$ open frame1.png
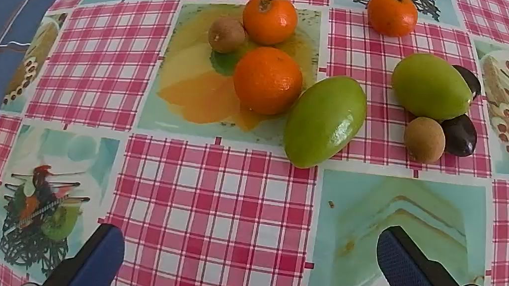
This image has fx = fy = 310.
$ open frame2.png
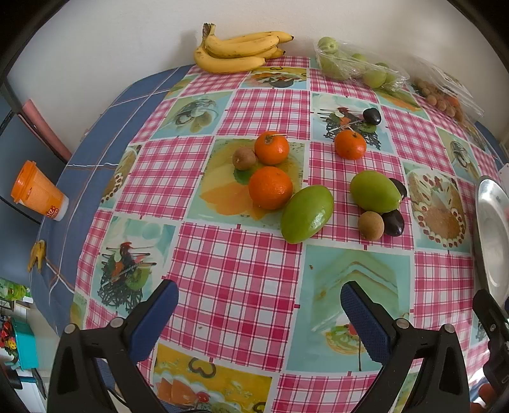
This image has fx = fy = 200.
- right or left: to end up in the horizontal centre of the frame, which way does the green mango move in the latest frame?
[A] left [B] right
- A
